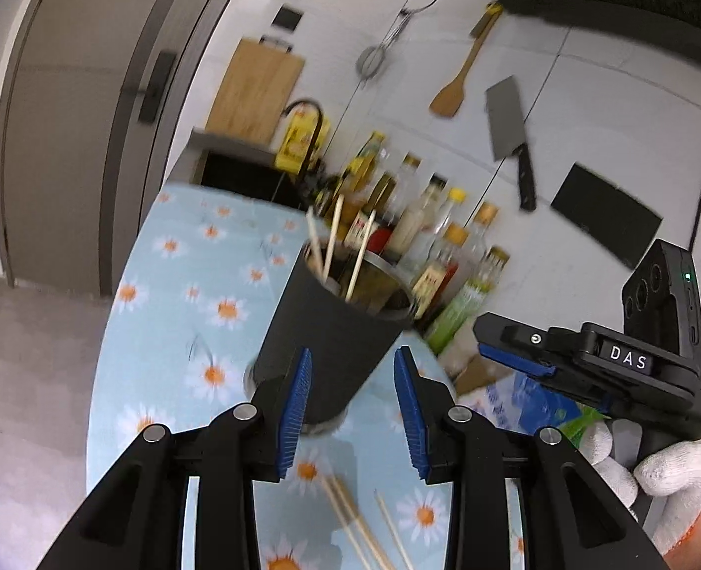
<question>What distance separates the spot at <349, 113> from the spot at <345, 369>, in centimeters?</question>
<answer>About 108.3cm</answer>
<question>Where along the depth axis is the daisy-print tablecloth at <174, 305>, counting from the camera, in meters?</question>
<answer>About 0.336m</answer>
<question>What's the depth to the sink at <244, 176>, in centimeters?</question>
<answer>About 101.6cm</answer>
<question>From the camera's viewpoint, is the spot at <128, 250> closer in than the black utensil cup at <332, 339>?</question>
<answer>No</answer>
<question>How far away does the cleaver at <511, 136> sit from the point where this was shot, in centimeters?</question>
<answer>About 45.5cm</answer>
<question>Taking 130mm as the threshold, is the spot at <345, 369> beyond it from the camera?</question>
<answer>Yes</answer>
